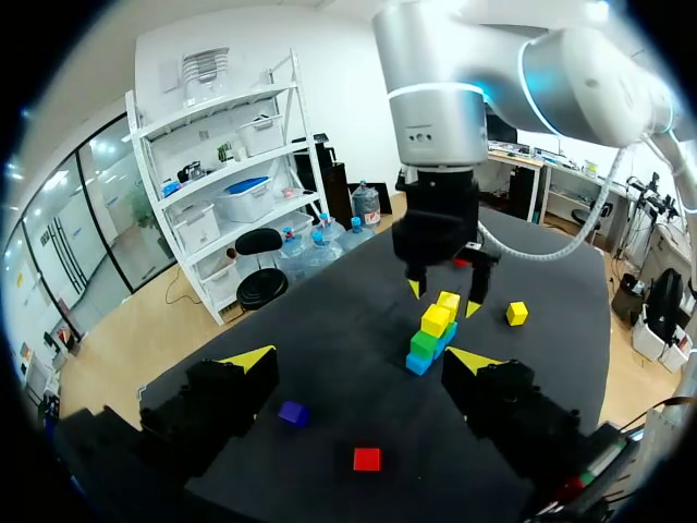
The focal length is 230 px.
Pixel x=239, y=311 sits 1.5 metres from the camera.
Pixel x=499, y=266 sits 0.5 metres from the camera.
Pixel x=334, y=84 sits 1.7 metres from the camera.
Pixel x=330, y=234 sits 1.5 metres from the camera.
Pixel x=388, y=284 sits 0.5 metres from the camera.
